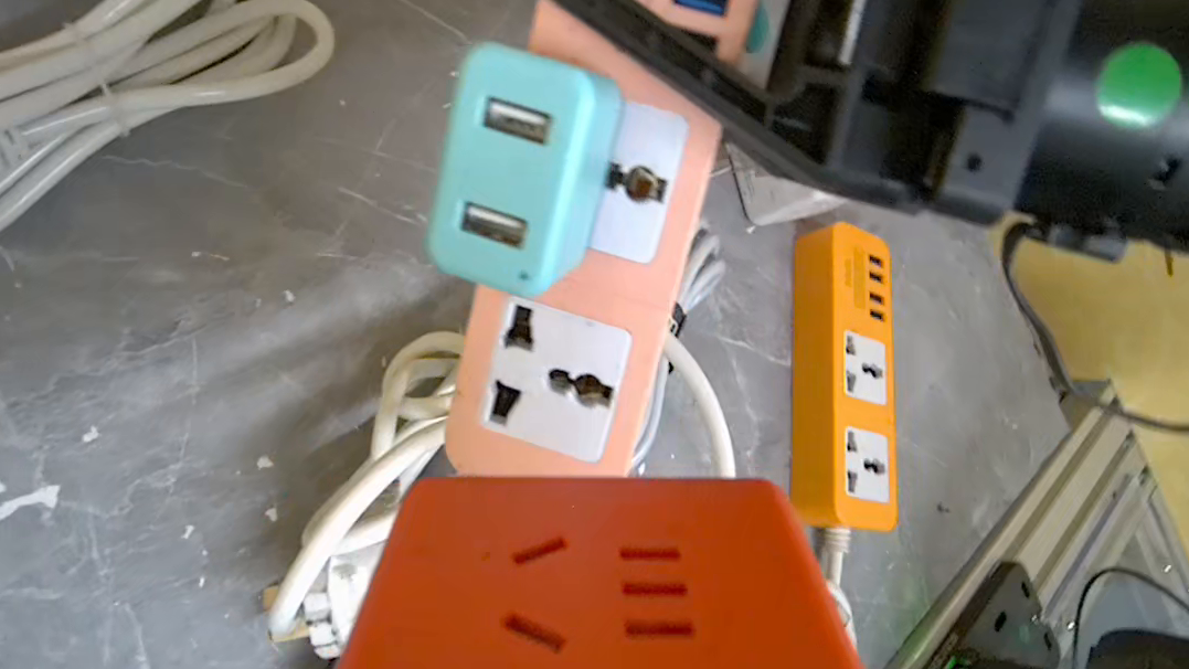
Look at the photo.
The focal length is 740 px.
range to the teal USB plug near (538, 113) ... 14.1 centimeters
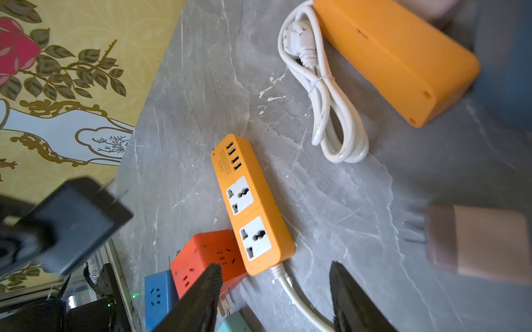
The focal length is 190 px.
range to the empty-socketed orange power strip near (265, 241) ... 19.2 centimeters
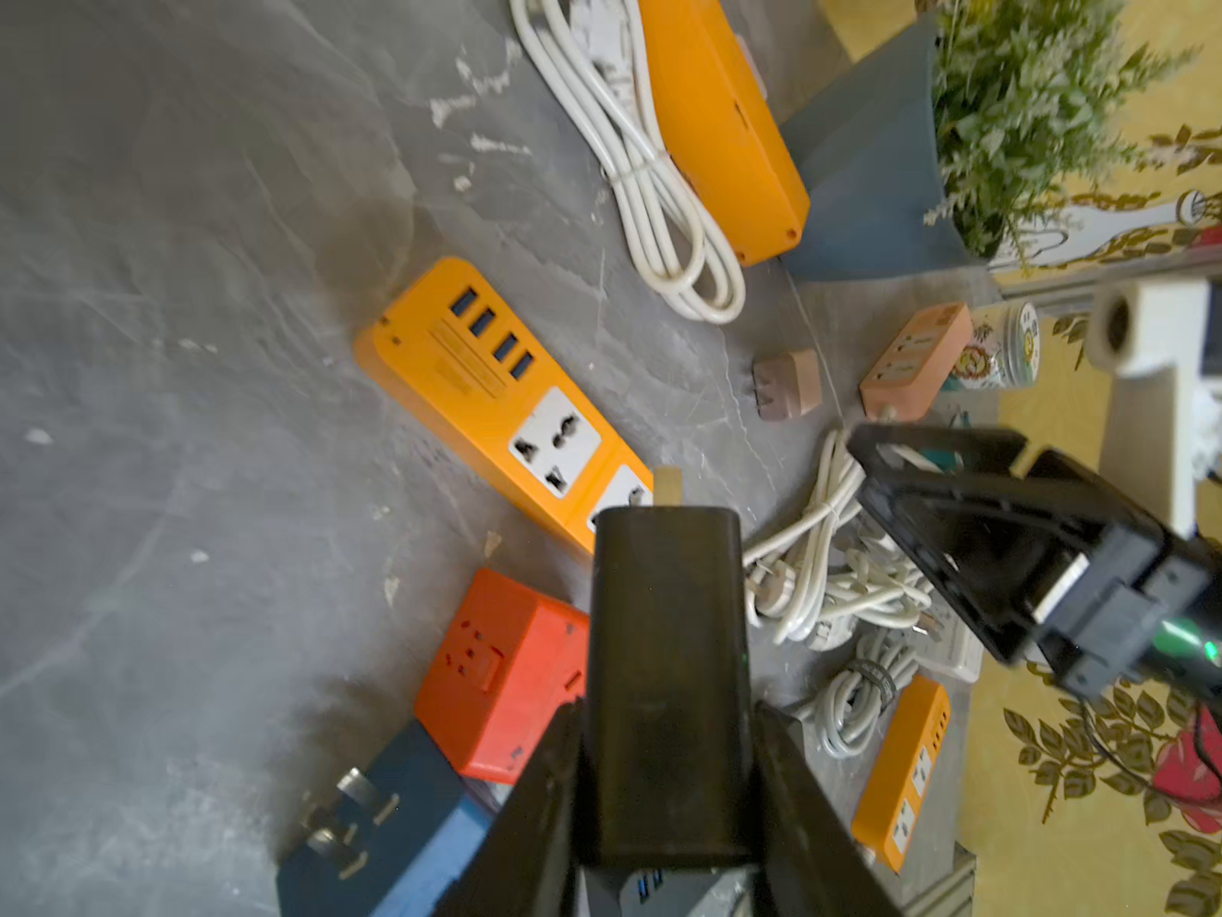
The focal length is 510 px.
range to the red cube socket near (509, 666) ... 17.7 centimeters
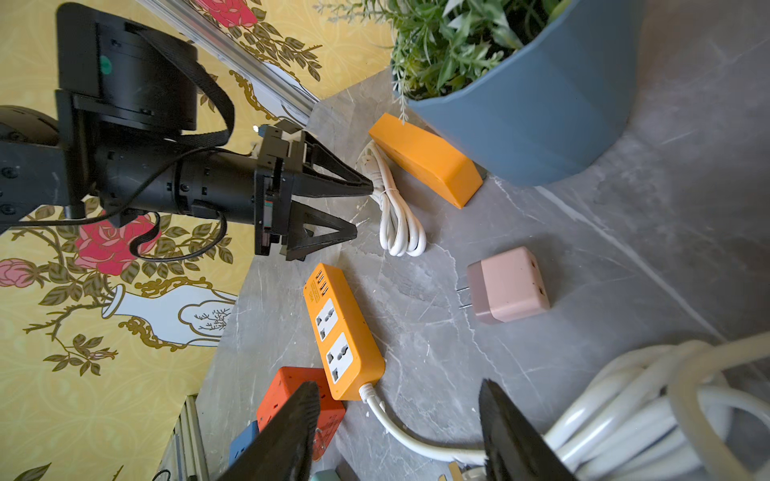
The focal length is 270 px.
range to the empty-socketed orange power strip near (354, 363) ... 25.2 centimeters
